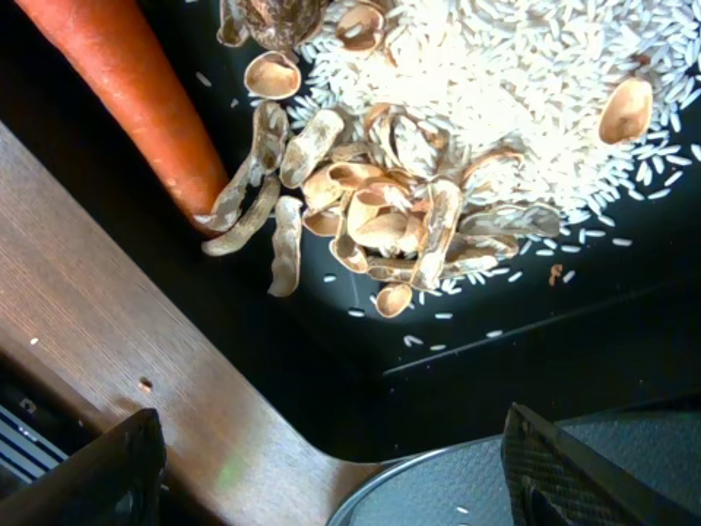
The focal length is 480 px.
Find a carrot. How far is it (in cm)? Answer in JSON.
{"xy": [97, 29], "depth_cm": 13.2}
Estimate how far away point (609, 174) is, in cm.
15.3
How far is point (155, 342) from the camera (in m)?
0.24
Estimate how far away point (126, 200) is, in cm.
16.1
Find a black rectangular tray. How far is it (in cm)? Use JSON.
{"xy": [668, 323], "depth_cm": 16.6}
